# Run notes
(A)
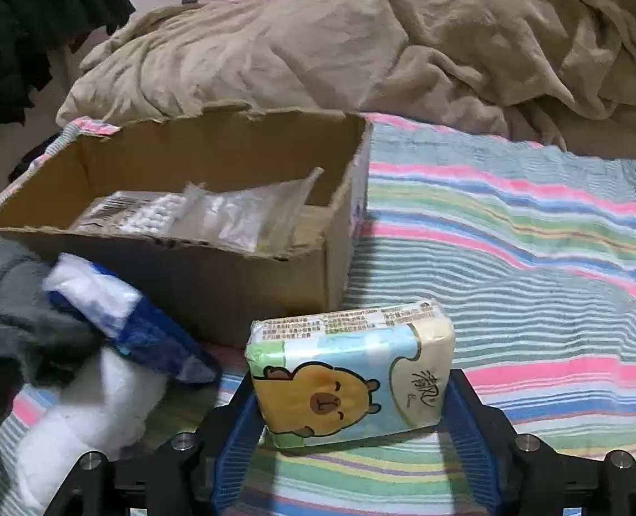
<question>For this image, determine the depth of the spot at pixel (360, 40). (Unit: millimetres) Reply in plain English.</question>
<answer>The spot at pixel (360, 40) sits 309 mm from the camera.</answer>
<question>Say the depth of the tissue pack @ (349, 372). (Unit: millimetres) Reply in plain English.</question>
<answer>The distance between the lens and the tissue pack @ (349, 372) is 96 mm.</answer>
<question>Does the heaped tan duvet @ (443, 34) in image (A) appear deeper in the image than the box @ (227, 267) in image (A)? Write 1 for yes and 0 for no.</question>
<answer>1</answer>
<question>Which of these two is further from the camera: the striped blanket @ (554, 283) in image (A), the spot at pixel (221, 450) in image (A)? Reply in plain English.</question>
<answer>Comparing the spot at pixel (221, 450) in image (A) and the striped blanket @ (554, 283) in image (A), the more distant object is the striped blanket @ (554, 283) in image (A).</answer>
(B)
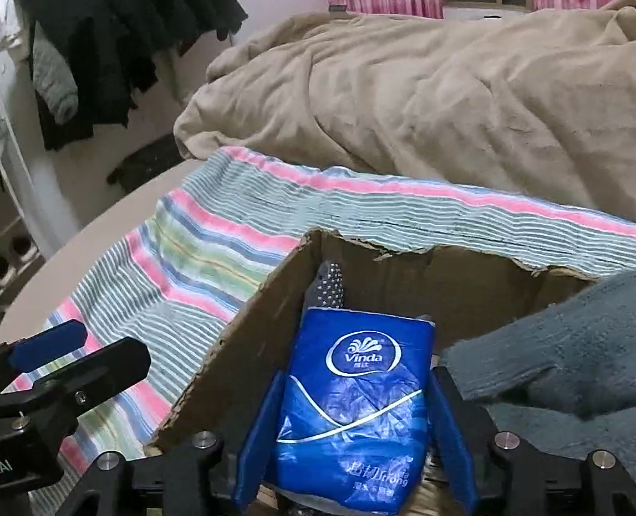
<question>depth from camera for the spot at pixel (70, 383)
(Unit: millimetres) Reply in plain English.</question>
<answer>From the viewpoint of this photo, the spot at pixel (70, 383) is 94 mm away.</answer>
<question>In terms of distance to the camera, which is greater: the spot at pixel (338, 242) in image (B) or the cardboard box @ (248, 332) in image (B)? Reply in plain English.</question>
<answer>As for the spot at pixel (338, 242) in image (B) and the cardboard box @ (248, 332) in image (B), the farther away is the spot at pixel (338, 242) in image (B).</answer>
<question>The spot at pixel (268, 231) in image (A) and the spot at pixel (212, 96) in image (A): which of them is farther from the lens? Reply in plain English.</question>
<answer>Of the spot at pixel (268, 231) in image (A) and the spot at pixel (212, 96) in image (A), the more remote from the camera is the spot at pixel (212, 96) in image (A).</answer>
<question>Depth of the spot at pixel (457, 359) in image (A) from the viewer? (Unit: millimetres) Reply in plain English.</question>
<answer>Seen from the camera, the spot at pixel (457, 359) in image (A) lies at a depth of 138 mm.</answer>
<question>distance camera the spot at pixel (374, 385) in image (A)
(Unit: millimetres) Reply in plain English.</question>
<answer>The camera's distance to the spot at pixel (374, 385) in image (A) comes out to 99 mm.</answer>
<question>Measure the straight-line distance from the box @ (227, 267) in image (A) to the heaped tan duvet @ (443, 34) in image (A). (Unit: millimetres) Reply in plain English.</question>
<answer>The heaped tan duvet @ (443, 34) in image (A) lies at a distance from the box @ (227, 267) in image (A) of about 338 mm.</answer>
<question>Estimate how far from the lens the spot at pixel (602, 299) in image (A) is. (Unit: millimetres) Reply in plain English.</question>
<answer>The distance between the lens and the spot at pixel (602, 299) in image (A) is 148 mm.</answer>
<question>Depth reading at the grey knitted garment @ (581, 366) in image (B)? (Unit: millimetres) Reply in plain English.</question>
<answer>The scene depth at the grey knitted garment @ (581, 366) in image (B) is 81 mm.</answer>
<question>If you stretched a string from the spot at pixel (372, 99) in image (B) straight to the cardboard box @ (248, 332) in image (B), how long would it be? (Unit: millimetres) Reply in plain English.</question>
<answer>In the real scene, the spot at pixel (372, 99) in image (B) and the cardboard box @ (248, 332) in image (B) are separated by 331 mm, point to point.</answer>
